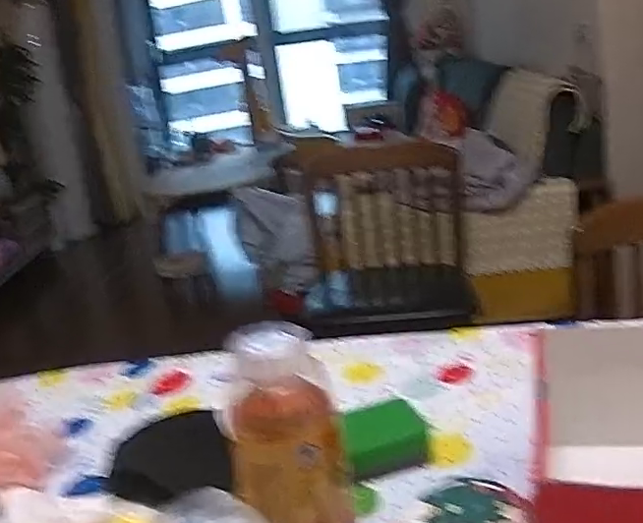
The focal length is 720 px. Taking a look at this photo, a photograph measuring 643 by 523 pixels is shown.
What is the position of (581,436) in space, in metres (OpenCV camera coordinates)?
(0.214, 0.136, 0.563)

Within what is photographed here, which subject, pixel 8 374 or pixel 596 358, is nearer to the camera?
pixel 596 358

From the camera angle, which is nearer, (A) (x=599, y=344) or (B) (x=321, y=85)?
(A) (x=599, y=344)

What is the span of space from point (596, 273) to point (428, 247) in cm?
88.5

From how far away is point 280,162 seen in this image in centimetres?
398.4

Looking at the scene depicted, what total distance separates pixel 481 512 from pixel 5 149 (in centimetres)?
453.1

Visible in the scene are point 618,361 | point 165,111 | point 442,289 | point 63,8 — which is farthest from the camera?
point 165,111

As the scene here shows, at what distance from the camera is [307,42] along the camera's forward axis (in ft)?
16.41

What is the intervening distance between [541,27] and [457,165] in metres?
1.09

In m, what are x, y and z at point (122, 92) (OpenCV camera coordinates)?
(-1.379, -1.233, 5.010)

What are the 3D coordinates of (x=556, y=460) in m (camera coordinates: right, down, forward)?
(0.190, 0.153, 0.553)

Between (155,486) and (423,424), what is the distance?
0.725ft

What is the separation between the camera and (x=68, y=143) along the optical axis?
4797 millimetres

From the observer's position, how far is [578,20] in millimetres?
2227

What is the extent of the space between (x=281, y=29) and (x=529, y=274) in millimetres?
3432

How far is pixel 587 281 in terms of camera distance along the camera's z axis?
3.832 feet

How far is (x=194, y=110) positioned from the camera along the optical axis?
514.0 cm

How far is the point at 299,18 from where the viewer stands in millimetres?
4966

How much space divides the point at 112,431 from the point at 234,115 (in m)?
4.53

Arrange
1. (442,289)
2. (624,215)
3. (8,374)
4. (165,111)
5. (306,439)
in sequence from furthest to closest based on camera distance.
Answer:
(165,111) > (8,374) > (442,289) > (624,215) > (306,439)

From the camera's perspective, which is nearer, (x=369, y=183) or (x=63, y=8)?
(x=369, y=183)

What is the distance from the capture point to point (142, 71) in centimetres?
506.6

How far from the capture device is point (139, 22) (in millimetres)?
4972
